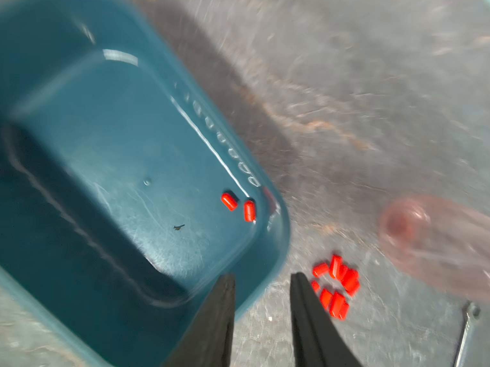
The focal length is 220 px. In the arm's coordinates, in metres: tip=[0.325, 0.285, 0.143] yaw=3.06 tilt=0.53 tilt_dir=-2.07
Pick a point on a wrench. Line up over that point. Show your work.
Wrench: pixel (466, 331)
Spot straight below the gripper: (234, 223)
Offset right in the picture ≈ 0.316 m
Offset up in the picture ≈ -0.151 m
Picture right, in the arm's axes = (cos(yaw), sin(yaw)) = (cos(3.06), sin(3.06)) = (-0.997, 0.082)
Picture up, in the arm's axes = (-sin(yaw), cos(yaw)) = (-0.082, -0.997)
Move = offset right * picture right + offset up * picture up = 0.316 * (-0.997, 0.082) + (-0.151) * (-0.082, -0.997) = (-0.303, 0.176) m
New position = tip + move = (0.325, 0.285) + (-0.303, 0.176) = (0.022, 0.461) m
Distance to move = sqrt((-0.303)^2 + 0.176^2) = 0.350 m
Lined up before the move (within 0.02 m)? 0.350 >= 0.02, so no
